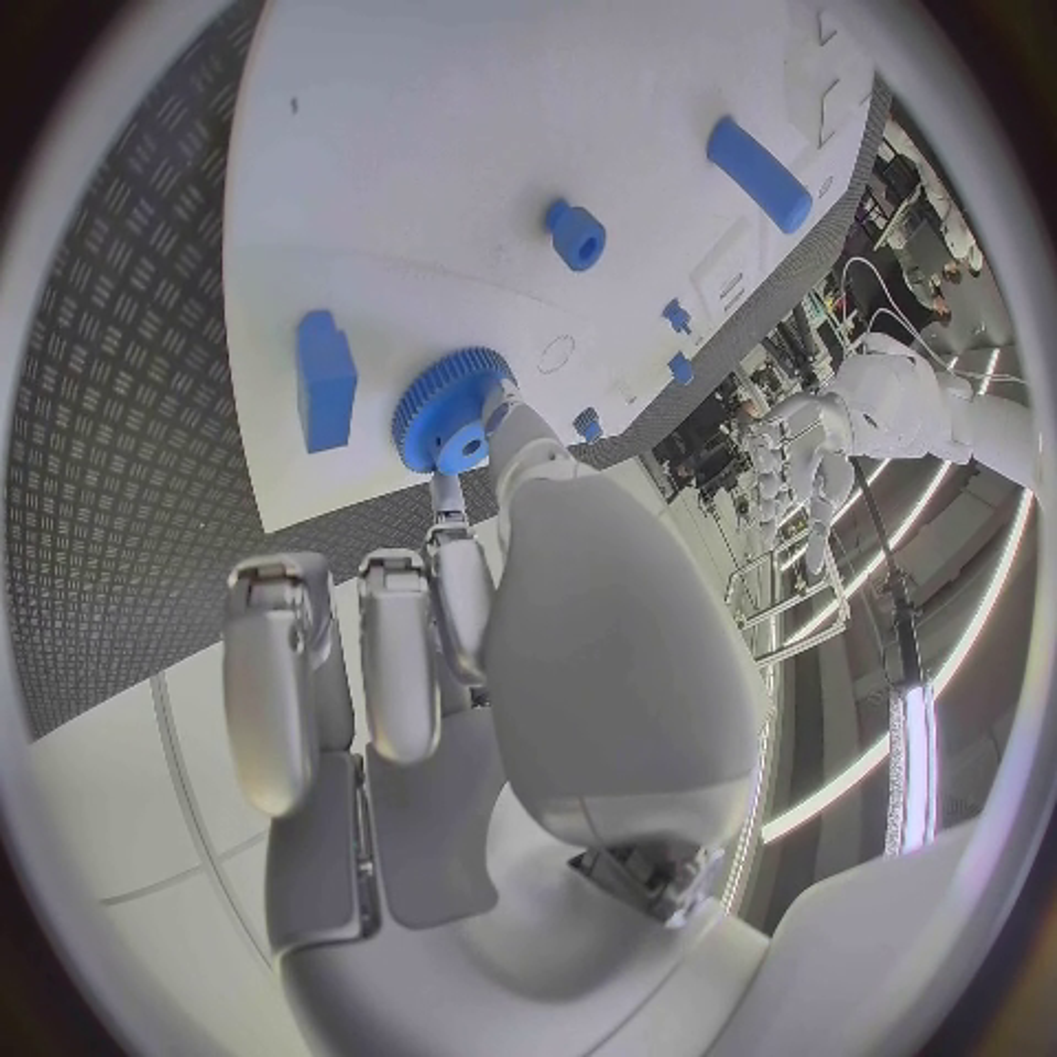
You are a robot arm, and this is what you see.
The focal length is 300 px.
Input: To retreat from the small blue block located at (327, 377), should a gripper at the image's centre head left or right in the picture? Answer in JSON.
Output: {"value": "right"}
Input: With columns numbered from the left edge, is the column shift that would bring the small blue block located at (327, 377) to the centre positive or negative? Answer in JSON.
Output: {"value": "positive"}
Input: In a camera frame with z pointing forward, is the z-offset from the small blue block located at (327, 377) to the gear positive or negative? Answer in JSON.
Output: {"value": "positive"}
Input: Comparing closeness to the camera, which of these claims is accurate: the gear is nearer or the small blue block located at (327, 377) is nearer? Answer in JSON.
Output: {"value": "the small blue block is nearer"}
